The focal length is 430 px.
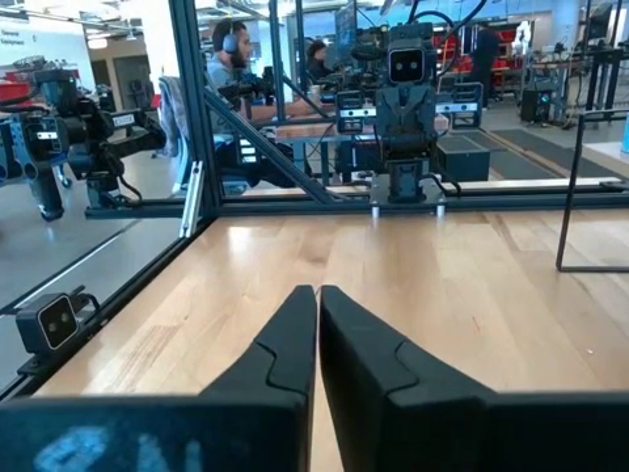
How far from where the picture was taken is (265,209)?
2.637 feet

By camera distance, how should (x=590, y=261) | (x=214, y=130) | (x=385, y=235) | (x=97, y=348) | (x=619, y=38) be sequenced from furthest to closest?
1. (x=619, y=38)
2. (x=214, y=130)
3. (x=385, y=235)
4. (x=590, y=261)
5. (x=97, y=348)

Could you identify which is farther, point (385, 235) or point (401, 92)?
point (385, 235)

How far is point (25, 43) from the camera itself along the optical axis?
4.024 metres

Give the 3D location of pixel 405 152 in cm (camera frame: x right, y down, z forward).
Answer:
(15.3, -14.2, 73.2)

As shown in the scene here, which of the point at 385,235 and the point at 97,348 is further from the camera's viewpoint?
the point at 385,235

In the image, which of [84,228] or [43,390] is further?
[84,228]

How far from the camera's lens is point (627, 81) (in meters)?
4.661

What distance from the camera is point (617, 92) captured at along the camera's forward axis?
4667mm

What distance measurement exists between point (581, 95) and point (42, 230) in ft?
18.045

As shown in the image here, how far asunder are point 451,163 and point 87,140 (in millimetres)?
2195

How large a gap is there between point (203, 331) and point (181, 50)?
521 mm

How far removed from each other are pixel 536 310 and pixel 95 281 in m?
2.625

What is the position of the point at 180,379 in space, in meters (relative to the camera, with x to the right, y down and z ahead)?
(-0.121, 0.129, 0.370)

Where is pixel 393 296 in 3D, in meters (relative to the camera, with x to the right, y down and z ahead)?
(0.089, 0.069, 0.490)

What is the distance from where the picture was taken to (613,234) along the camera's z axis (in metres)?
0.611

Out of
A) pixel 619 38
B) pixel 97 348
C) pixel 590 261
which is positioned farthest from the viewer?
pixel 619 38

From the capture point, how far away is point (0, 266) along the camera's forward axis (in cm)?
277.8

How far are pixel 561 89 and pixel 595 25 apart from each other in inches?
25.07

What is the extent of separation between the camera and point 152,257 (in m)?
0.653

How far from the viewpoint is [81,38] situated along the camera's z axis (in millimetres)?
4223

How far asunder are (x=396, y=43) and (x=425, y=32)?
49 millimetres

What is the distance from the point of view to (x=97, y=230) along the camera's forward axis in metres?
3.382
